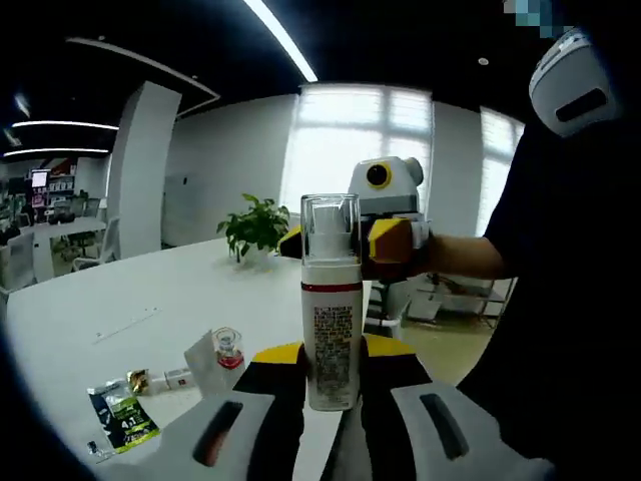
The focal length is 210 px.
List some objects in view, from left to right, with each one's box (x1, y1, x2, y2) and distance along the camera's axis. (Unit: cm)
- green potted plant: [216, 193, 289, 263]; 98.3 cm
- white small tube: [301, 194, 363, 411]; 9.2 cm
- white office chair: [364, 283, 412, 339]; 120.2 cm

